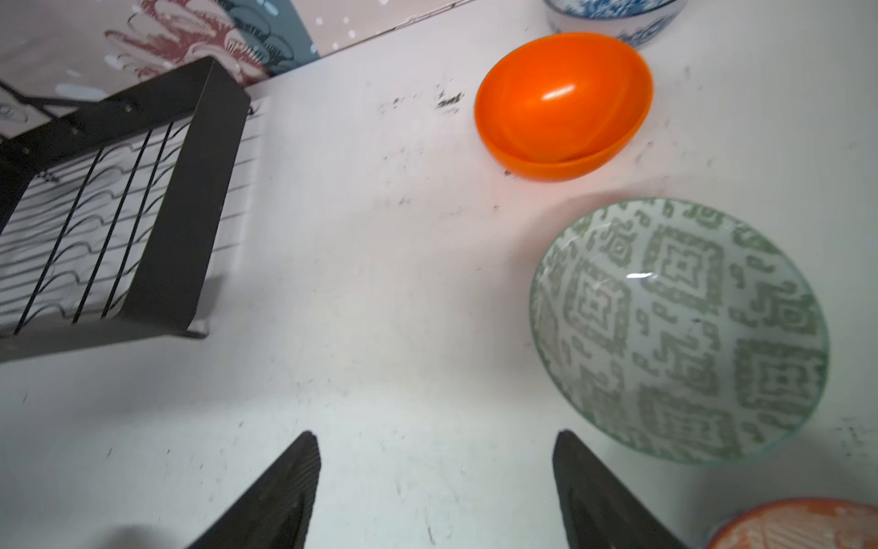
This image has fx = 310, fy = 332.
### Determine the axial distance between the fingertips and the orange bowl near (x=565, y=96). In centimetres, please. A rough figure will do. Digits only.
20

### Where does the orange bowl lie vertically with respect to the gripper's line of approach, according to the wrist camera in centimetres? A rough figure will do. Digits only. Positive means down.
-9

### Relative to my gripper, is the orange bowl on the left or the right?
right

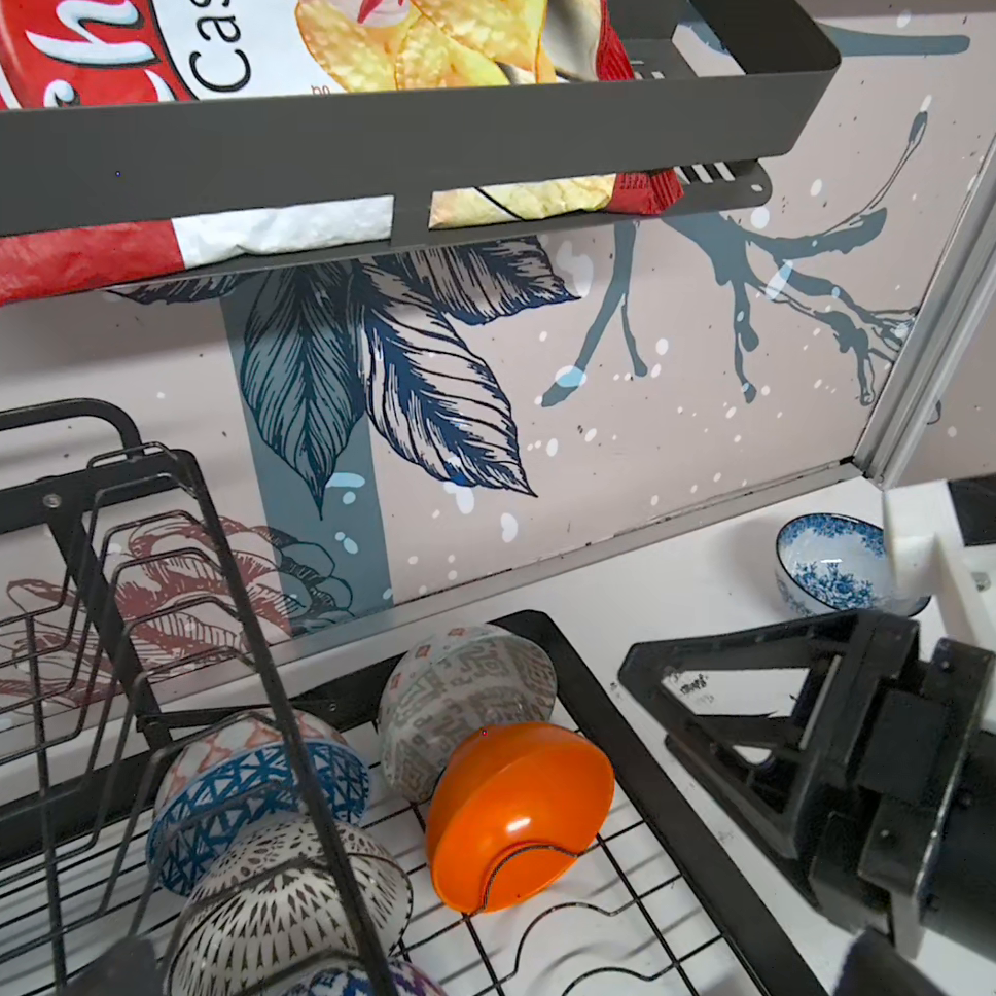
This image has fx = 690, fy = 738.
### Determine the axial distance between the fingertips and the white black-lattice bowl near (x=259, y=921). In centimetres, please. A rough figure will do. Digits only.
15

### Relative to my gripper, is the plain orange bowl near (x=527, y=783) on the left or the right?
right

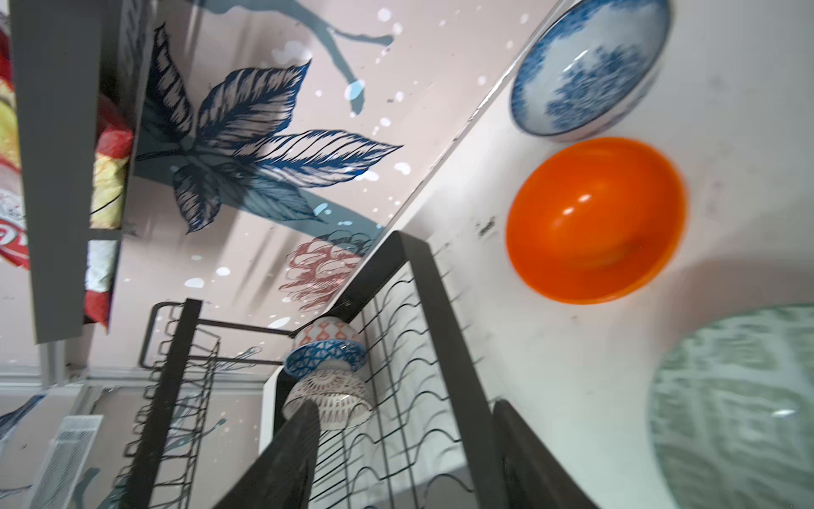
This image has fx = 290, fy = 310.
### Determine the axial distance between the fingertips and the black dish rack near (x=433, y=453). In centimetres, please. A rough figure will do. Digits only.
11

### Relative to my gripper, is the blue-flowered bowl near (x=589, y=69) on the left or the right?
right

